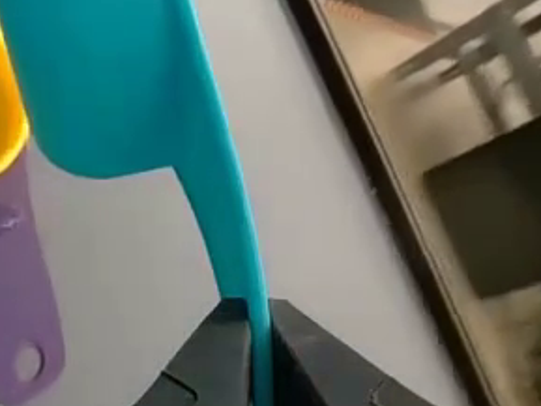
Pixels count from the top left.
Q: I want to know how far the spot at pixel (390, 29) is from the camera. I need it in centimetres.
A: 353.7 cm
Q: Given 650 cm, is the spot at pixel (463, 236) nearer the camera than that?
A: yes
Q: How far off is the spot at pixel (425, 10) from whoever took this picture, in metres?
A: 4.057 m
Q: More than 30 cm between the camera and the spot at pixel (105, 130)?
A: no
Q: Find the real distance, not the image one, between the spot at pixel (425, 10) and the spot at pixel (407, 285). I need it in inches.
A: 153.7 in
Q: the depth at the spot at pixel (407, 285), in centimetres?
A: 47.4 cm
